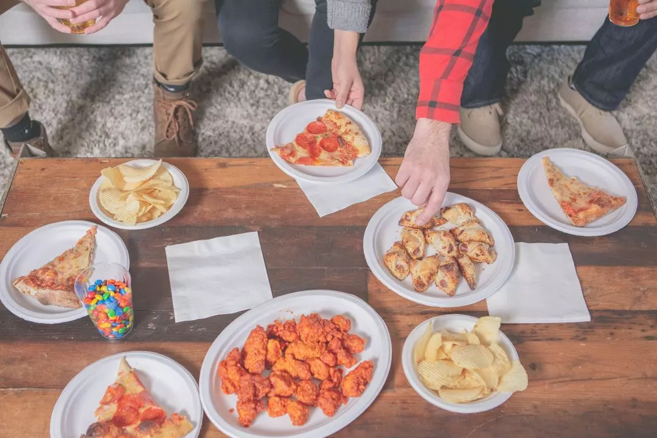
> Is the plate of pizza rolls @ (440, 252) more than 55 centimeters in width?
No
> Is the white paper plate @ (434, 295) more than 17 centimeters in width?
Yes
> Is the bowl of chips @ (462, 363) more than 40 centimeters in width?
No
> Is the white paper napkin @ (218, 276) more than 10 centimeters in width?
Yes
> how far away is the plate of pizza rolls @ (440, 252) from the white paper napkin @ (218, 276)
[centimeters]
38 centimeters
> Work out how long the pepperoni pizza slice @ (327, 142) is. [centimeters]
18 centimeters
